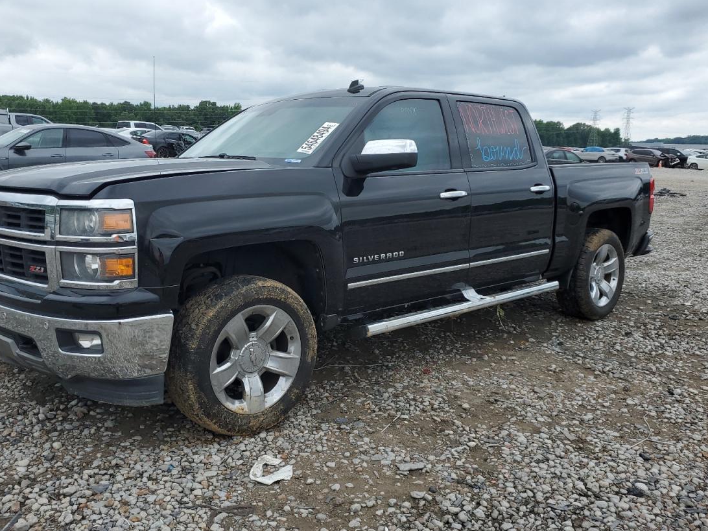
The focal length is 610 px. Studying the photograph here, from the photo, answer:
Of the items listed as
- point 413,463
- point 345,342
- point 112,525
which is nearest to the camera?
point 112,525

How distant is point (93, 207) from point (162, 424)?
134cm

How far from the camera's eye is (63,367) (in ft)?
9.38

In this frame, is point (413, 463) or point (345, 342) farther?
point (345, 342)

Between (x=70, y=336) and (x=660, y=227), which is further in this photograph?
(x=660, y=227)

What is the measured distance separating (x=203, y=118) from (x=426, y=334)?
135 feet

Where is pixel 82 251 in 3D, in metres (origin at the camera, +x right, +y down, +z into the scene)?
(-1.24, -0.06, 2.73)

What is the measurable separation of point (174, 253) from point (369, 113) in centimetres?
162

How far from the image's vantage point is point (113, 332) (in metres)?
2.76

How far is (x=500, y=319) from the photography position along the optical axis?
5556 millimetres

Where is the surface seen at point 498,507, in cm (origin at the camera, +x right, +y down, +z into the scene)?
(65, 108, 276)

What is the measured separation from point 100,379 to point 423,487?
1.63 m

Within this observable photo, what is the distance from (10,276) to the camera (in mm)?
3030

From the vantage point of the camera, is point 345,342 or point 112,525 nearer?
point 112,525

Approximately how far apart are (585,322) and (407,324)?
2.48m

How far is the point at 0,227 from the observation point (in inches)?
120

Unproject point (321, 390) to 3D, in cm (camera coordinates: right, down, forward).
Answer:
(-21, 80, 390)

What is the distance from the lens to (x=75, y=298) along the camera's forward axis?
275cm

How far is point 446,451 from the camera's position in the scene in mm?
3214

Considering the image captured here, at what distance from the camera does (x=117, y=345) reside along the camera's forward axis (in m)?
2.79

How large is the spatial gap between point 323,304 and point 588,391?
6.22 ft

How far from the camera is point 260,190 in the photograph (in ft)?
10.4

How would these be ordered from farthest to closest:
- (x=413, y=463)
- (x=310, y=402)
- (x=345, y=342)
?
1. (x=345, y=342)
2. (x=310, y=402)
3. (x=413, y=463)
